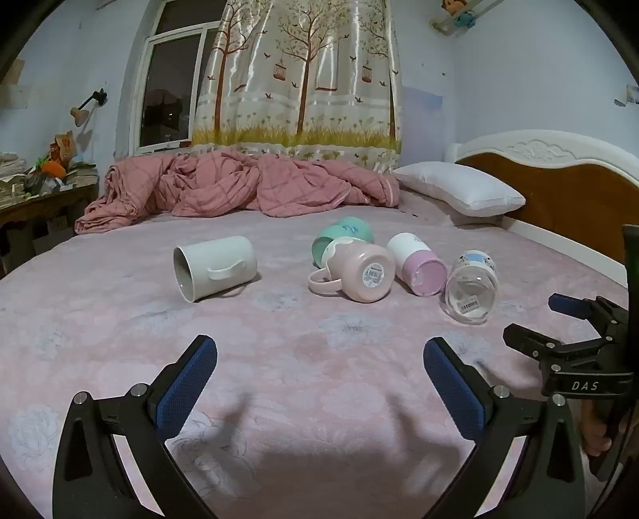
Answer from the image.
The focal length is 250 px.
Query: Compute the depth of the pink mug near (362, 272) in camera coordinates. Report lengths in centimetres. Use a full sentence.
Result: Measured from the camera, the pink mug near (362, 272) is 31.7 cm away.
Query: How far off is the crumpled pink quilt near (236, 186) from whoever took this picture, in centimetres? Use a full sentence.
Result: The range from the camera to the crumpled pink quilt near (236, 186) is 93.7 cm.
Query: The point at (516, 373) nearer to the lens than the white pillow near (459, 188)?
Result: Yes.
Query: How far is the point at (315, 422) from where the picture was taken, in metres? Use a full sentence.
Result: From the viewpoint of this photo, the point at (315, 422) is 0.145 m away.
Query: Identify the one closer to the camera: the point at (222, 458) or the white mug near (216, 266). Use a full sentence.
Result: Of the point at (222, 458) and the white mug near (216, 266), nearest the camera position is the point at (222, 458).
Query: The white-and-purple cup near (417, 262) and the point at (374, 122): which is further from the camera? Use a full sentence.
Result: Measured from the camera, the farther of the white-and-purple cup near (417, 262) and the point at (374, 122) is the point at (374, 122).
